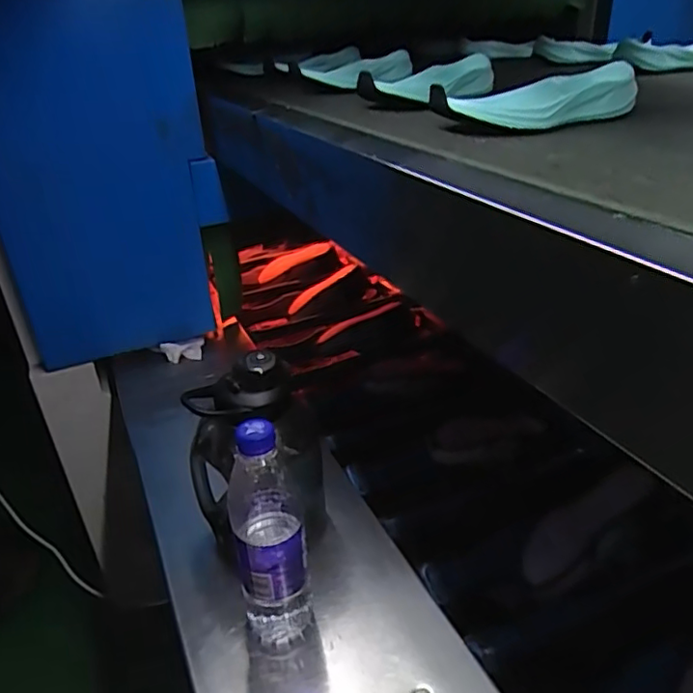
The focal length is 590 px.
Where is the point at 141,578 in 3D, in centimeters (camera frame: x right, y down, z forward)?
(-43.2, 48.8, 124.2)

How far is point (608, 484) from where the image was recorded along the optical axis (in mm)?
697

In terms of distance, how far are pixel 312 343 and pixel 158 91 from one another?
1.882 feet

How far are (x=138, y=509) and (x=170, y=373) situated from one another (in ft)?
1.045

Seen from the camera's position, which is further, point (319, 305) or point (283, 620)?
point (319, 305)

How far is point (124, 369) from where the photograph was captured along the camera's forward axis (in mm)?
1039

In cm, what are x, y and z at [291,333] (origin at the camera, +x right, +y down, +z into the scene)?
(-11.7, -2.8, 126.7)

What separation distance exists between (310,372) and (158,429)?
337 mm

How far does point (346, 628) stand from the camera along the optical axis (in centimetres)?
56.8

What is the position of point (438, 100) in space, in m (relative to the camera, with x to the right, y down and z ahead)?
(0.084, -0.225, 0.540)

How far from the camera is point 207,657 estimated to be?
21.66 inches

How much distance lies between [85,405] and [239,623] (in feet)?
2.051

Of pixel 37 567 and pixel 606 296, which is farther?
pixel 37 567

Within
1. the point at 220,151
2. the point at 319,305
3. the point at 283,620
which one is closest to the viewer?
the point at 283,620

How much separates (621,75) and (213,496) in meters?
0.603

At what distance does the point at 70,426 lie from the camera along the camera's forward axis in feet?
3.547

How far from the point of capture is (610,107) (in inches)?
21.56

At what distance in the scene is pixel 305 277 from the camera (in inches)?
55.35

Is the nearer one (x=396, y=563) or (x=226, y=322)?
(x=396, y=563)

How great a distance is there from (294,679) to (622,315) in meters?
0.441

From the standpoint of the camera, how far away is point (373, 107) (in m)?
0.686

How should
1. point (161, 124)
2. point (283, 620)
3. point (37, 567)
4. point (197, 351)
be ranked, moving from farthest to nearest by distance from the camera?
1. point (37, 567)
2. point (197, 351)
3. point (161, 124)
4. point (283, 620)

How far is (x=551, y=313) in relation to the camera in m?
0.530
